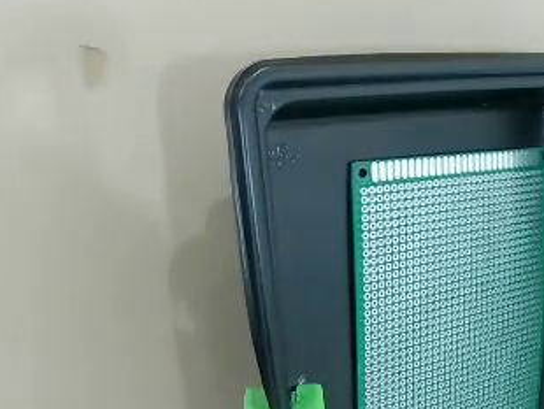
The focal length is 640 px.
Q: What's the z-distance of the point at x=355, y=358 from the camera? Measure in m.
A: Somewhere near 0.173 m.
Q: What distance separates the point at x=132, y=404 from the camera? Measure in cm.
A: 17.9 cm.
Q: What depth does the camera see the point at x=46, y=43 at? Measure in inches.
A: Close to 6.4 in.
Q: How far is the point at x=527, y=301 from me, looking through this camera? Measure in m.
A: About 0.188 m.
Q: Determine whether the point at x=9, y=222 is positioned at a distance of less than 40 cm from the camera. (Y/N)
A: Y
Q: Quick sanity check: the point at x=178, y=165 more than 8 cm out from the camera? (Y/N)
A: Y
